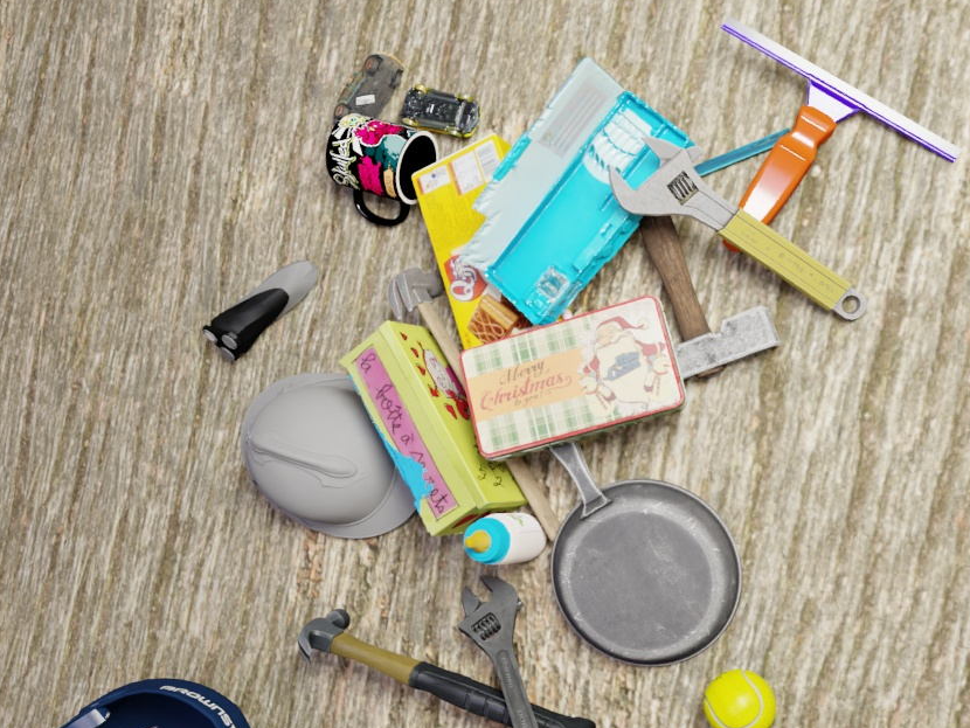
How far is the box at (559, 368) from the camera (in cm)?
103.2
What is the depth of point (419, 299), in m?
1.115
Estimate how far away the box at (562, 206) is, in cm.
100.7
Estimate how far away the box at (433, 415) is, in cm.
112.6
